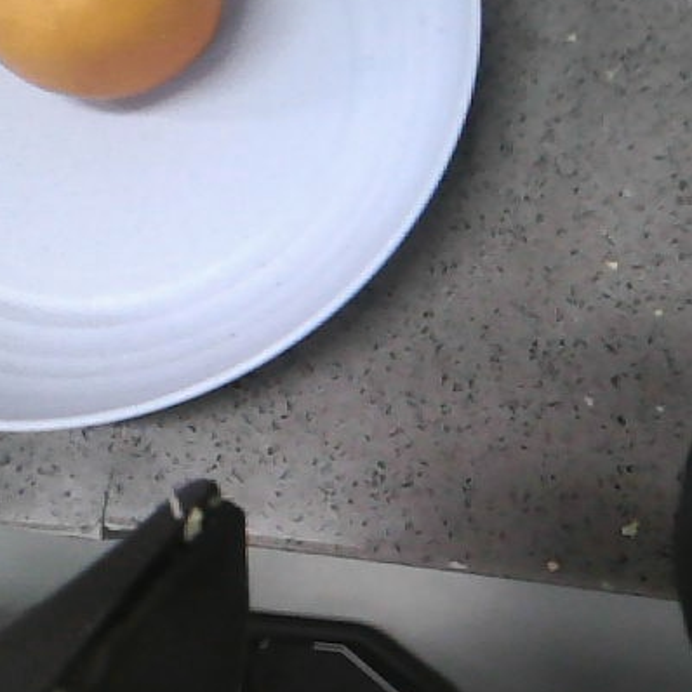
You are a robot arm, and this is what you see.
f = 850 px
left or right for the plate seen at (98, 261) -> Left, as far as I can tell.
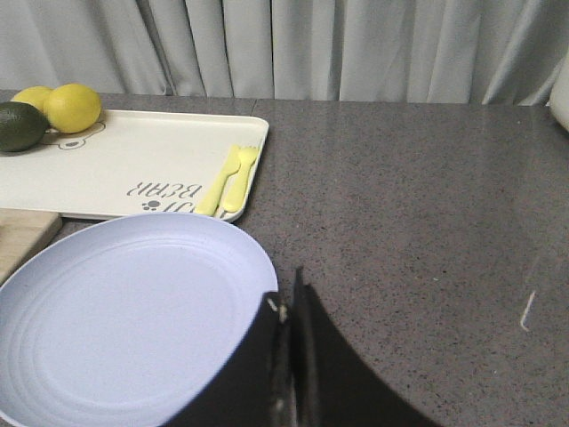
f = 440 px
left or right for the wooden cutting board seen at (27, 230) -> Left, as far as I can tell.
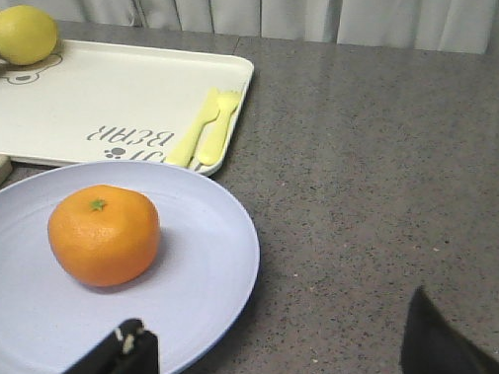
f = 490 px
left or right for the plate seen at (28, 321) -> Left, as far as I can tell.
